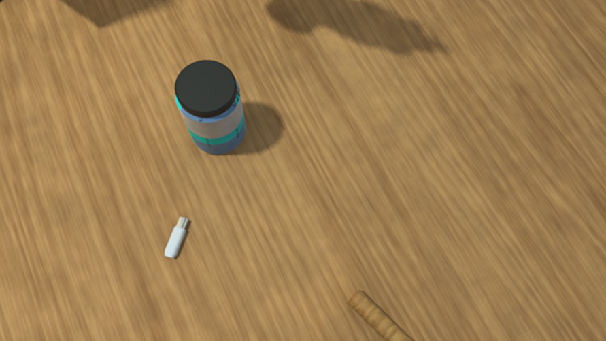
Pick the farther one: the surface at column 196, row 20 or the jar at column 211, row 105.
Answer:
the surface at column 196, row 20
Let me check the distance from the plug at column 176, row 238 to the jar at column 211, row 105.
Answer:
around 19.5cm
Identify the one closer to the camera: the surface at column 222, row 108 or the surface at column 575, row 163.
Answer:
the surface at column 222, row 108
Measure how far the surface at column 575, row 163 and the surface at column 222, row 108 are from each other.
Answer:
around 55.3cm
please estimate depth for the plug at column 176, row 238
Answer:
around 60.9cm
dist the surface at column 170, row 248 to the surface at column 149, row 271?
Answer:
around 4.3cm
